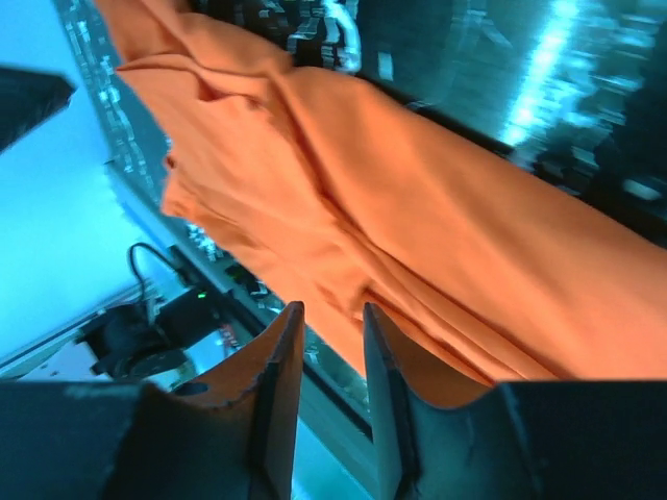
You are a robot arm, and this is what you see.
distance camera to pixel 631,370 (millimeters)	149
range to pixel 556,303 (millimeters)	158
camera range to pixel 413,105 (millimeters)	166
viewer distance to pixel 237,254 (millimeters)	362
distance between pixel 406,224 and pixel 631,370 (millimeters)	104
pixel 413,105–pixel 485,460 distance (millimeters)	152
pixel 430,158 z distance from camera (millimeters)	168
